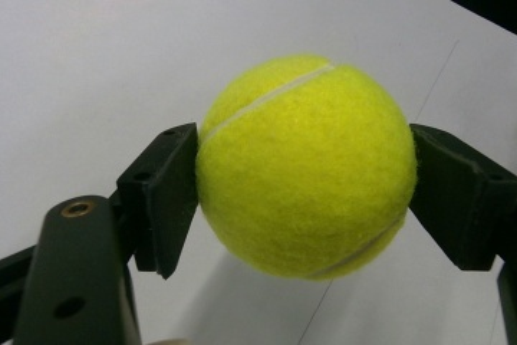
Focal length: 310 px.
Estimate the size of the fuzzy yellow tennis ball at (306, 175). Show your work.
Physical span ≈ 6.5 cm
Edge pixels: (306, 55), (306, 278)
Span in pixels = 278 - 55 = 223 px
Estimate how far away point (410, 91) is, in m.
0.25
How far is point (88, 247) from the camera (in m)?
0.06
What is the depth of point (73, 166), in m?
0.17
